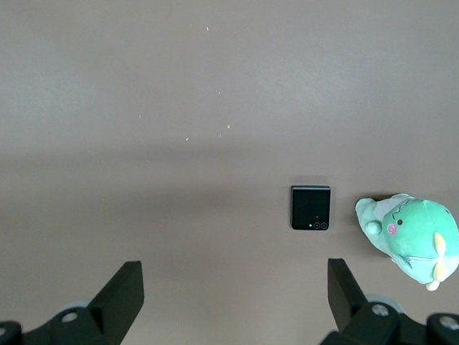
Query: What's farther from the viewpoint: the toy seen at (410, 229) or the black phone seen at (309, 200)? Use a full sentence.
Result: Of the toy seen at (410, 229) and the black phone seen at (309, 200), the one farther from the camera is the black phone.
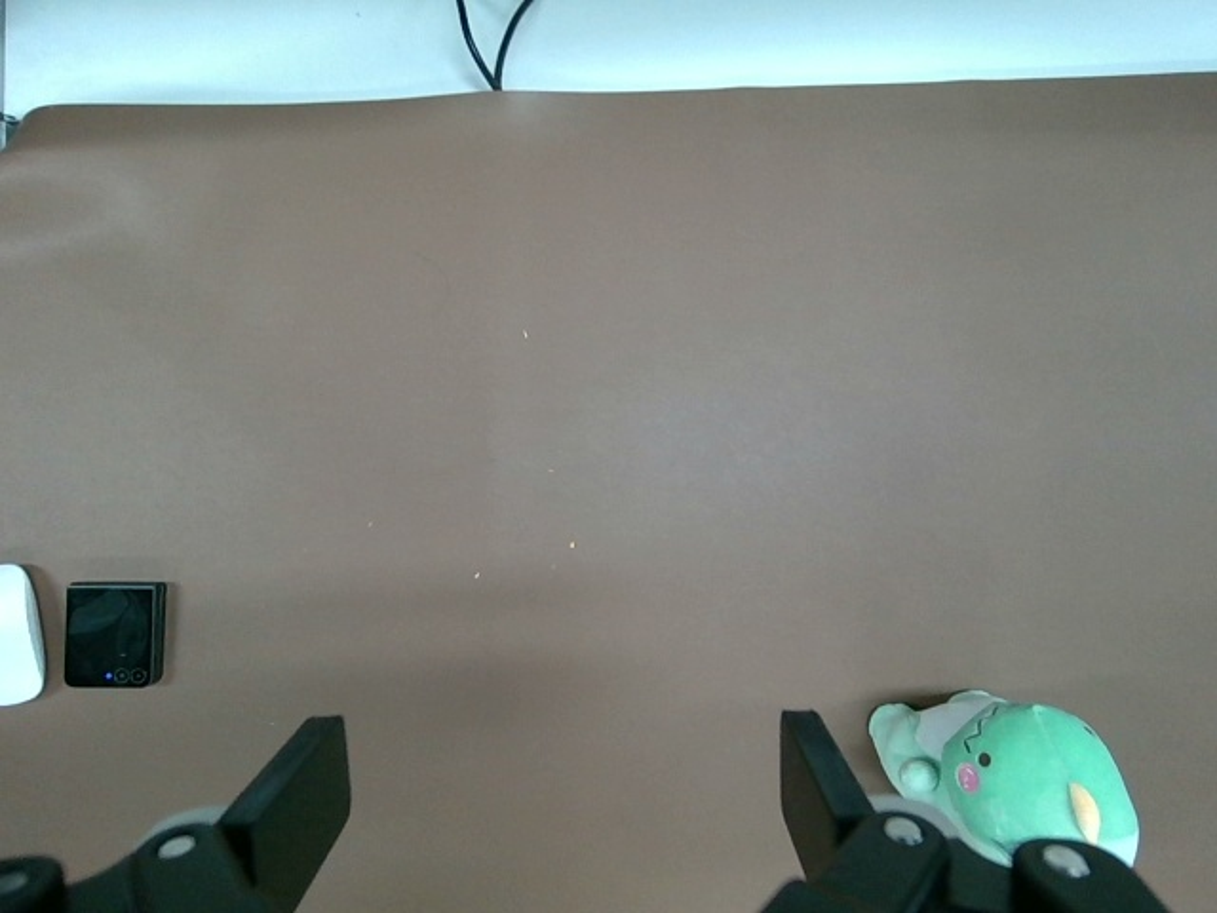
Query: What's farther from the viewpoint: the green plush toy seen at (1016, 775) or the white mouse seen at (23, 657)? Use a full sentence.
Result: Of the green plush toy seen at (1016, 775) and the white mouse seen at (23, 657), the one farther from the camera is the white mouse.
